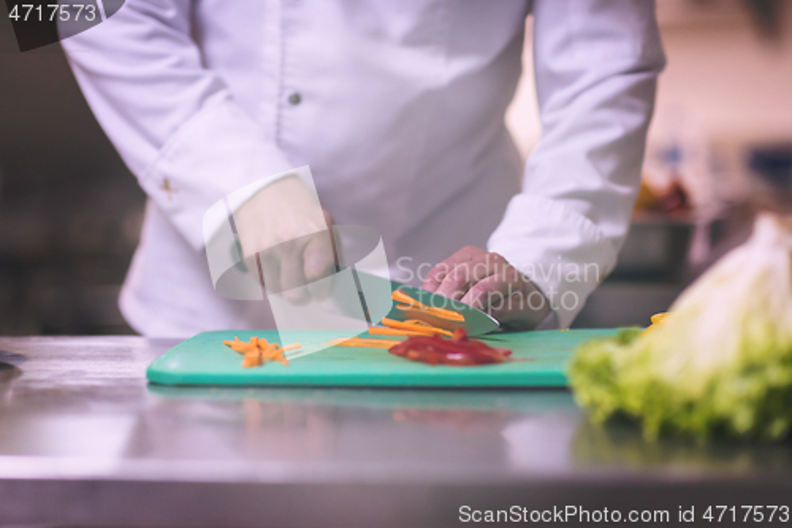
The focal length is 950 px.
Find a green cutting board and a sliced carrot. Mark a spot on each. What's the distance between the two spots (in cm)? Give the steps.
Green cutting board: at (366, 362), depth ≈ 76.3 cm
Sliced carrot: at (363, 343), depth ≈ 82.6 cm
Offset in the image plane ≈ 1.1 cm
Depth offset = 82.6 - 76.3 = 6.3 cm
Straight-line distance = √(offset in the image plane² + depth offset²) = √(1.1² + 6.3²) = 6.4 cm
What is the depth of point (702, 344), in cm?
58.8
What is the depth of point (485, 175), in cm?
111.2
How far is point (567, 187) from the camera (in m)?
0.969
